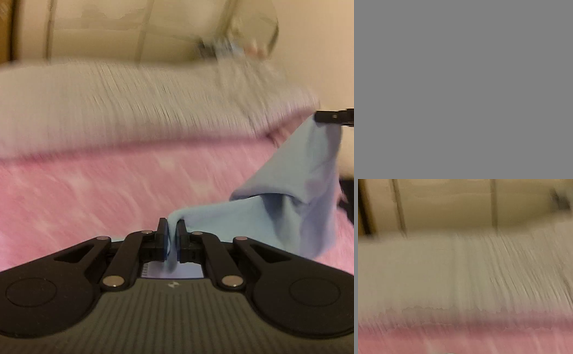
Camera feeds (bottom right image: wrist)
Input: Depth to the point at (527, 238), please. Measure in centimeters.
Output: 93.0 centimeters.
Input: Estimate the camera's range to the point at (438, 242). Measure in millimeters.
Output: 922 millimeters.
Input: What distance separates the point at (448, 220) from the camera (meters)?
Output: 1.713 meters.
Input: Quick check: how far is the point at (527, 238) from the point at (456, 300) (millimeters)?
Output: 522 millimeters.
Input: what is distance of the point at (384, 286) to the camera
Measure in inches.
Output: 25.7 inches.
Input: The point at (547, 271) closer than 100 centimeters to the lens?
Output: Yep.
